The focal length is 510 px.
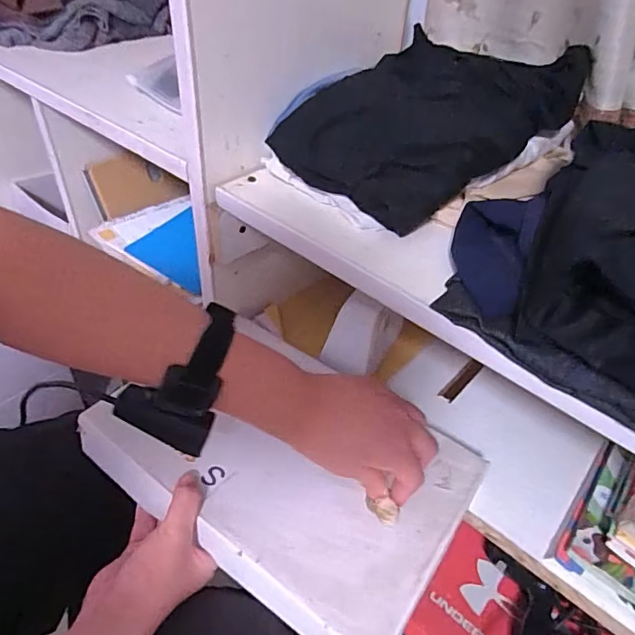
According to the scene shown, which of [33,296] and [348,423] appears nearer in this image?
[33,296]

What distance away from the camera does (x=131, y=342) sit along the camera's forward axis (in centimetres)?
31.3

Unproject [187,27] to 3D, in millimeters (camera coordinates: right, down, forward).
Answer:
(-102, -228, 400)

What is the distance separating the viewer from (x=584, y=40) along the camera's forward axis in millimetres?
445

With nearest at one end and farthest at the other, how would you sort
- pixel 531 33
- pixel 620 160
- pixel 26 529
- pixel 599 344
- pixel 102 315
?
pixel 599 344
pixel 102 315
pixel 620 160
pixel 26 529
pixel 531 33

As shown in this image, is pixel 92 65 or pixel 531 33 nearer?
pixel 531 33

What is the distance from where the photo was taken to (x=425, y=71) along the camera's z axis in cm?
46.3

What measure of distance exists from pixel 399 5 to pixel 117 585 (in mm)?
613

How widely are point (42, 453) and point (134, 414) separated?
165 millimetres

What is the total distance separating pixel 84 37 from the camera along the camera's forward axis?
69.3 cm

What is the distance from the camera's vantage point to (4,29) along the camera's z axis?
2.219 ft

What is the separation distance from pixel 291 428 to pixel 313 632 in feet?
0.474

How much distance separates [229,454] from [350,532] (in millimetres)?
123

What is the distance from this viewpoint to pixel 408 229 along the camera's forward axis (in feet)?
1.373

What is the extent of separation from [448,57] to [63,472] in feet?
1.688

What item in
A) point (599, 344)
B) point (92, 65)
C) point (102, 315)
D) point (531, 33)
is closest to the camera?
point (599, 344)

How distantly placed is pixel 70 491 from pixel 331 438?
248 millimetres

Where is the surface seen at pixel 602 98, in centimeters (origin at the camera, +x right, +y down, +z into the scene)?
(26.1, -20.1, 46.6)

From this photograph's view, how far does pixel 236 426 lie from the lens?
46.8 cm

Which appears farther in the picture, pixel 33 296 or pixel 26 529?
pixel 26 529

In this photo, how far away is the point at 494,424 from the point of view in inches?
21.70

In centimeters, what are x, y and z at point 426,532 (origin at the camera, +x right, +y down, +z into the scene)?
(8.8, 17.3, 41.0)

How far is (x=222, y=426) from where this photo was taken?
18.39 inches
